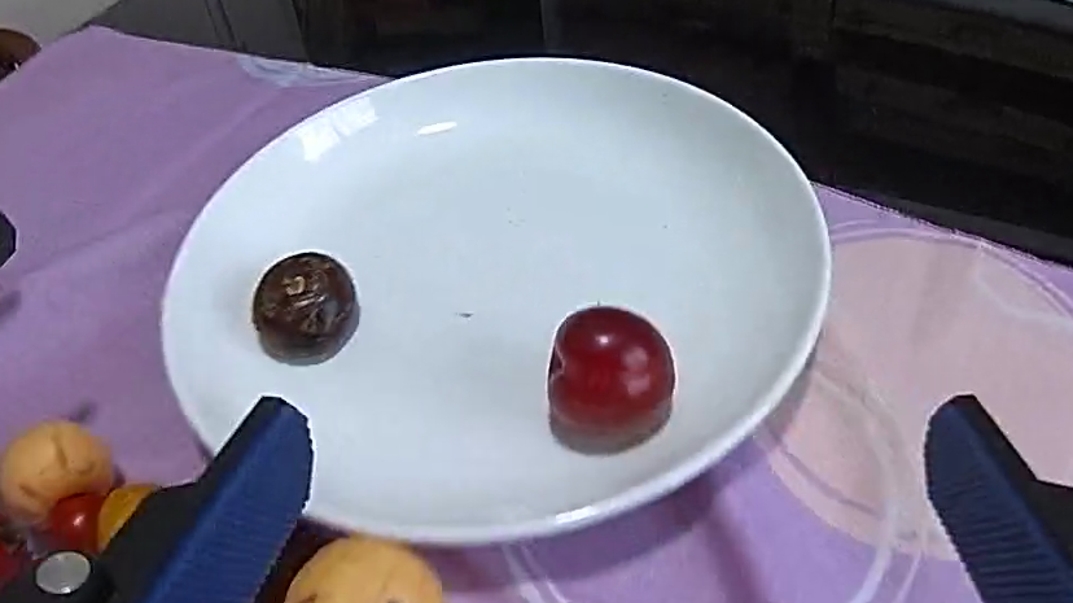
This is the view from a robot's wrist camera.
Suppose the dark purple-brown fruit near <307, 293> slid a tiny bit right within the picture. Would its on-screen distance from the small red tomato near <611, 363> grow?

no

Suppose something hits the small red tomato near <611, 363> on the side next to the dark purple-brown fruit near <307, 293>. Does the small red tomato near <611, 363> move right or left in the image?

right

